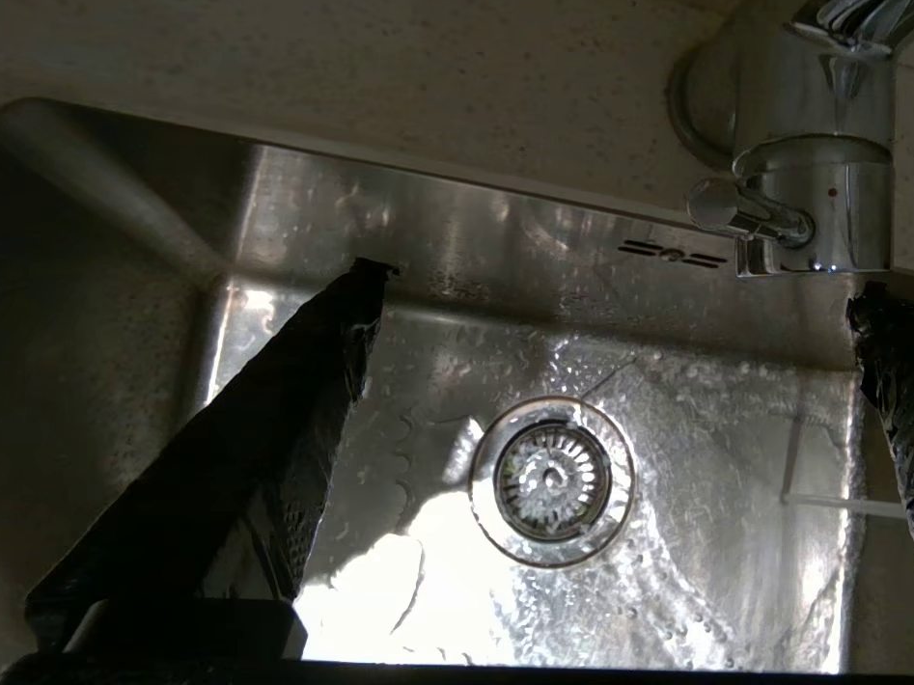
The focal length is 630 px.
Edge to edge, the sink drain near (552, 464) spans 11.2 cm.
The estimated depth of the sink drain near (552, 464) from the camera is 44.0 cm.
